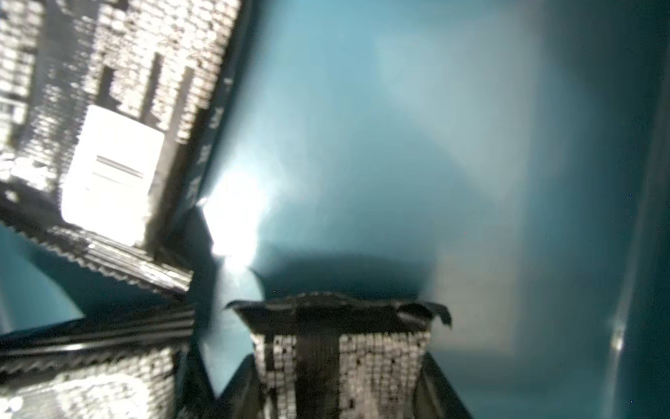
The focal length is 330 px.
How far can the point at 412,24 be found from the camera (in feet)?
0.23

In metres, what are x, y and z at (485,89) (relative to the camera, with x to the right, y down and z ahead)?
(0.035, -0.026, 0.075)

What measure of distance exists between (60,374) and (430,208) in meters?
0.09

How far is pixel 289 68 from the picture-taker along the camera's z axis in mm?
76

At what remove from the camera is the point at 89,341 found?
81mm

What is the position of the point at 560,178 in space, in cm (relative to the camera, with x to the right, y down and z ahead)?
(5.6, -0.7, 8.1)

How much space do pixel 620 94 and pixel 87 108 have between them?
11.8 centimetres

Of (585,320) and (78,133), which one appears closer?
(78,133)

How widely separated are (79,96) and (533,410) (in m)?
0.14

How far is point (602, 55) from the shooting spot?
7.2 cm

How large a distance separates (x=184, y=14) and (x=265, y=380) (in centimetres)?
7.2

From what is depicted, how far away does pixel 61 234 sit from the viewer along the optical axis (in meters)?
0.08

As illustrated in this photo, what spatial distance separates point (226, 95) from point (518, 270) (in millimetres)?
84

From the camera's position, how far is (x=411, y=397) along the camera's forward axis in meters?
0.08

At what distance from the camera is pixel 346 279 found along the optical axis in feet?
0.30

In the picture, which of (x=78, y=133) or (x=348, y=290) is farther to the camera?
(x=348, y=290)

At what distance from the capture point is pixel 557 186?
3.20 inches

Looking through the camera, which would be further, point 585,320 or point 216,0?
point 585,320

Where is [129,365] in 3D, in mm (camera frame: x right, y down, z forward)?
(-46, 32, 78)

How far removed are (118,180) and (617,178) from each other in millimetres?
117

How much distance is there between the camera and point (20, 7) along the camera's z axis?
65 millimetres
